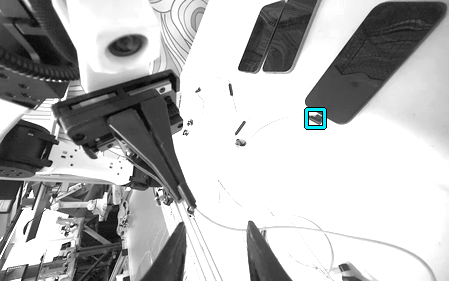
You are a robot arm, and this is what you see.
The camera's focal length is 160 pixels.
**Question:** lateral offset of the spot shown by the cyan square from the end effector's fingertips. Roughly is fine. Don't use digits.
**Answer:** right: six inches

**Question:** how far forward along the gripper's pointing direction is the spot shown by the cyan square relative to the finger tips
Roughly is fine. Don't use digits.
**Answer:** seven inches

